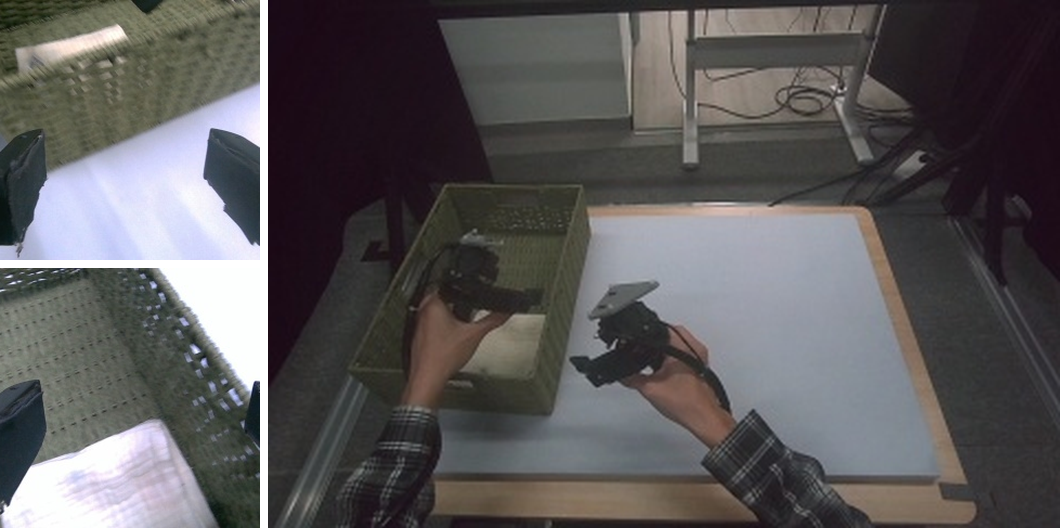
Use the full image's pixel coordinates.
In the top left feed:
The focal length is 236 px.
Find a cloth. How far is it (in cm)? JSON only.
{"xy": [65, 49], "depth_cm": 28.8}
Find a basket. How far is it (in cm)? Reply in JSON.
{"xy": [147, 86], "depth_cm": 19.1}
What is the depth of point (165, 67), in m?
0.18
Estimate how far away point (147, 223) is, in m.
0.20
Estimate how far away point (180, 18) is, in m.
0.36
